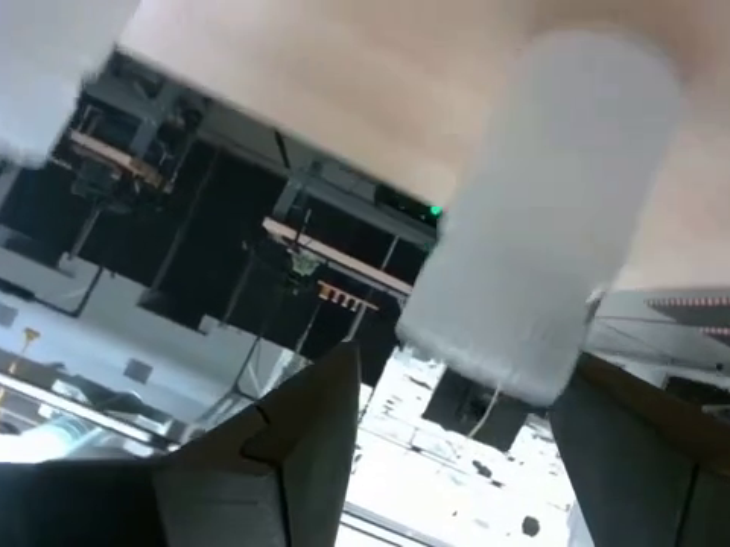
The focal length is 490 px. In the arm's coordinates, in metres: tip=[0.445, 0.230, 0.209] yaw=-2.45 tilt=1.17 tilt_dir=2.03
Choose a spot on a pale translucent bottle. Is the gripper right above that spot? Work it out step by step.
Pale translucent bottle: pixel (545, 228)
Spot straight below the gripper: (576, 122)
Offset right in the image ≈ 0.000 m
Offset up in the image ≈ 0.031 m (as if seen from straight overhead; perspective puts the point's pixel below the landing spot)
Image right, in the arm's axes = (cos(yaw), sin(yaw)) = (cos(-2.45), sin(-2.45)) = (-0.770, -0.638)
Image up, in the arm's axes = (-sin(yaw), cos(yaw)) = (0.638, -0.770)
Move = offset right × image right + offset up × image up = 0.000 × (-0.770, -0.638) + 0.031 × (0.638, -0.770) = (0.020, -0.024) m
Target = tip + move = (0.445, 0.230) + (0.020, -0.024) = (0.465, 0.206) m
Length of the move = √(0.020² + (-0.024)²) = 0.031 m
Lined up (within 0.02 m)? 0.031 ≥ 0.02, so no
